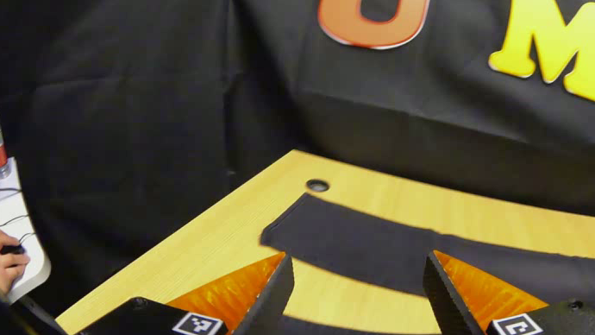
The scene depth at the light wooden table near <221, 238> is 42 cm.
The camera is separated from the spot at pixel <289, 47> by 68 cm.
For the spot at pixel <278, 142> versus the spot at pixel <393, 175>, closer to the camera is the spot at pixel <393, 175>.
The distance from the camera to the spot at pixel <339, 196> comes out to 57 cm.
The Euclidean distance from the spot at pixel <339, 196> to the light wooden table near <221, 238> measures 27 cm.
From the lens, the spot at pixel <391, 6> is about 53 cm away.
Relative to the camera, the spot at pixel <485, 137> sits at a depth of 55 cm.
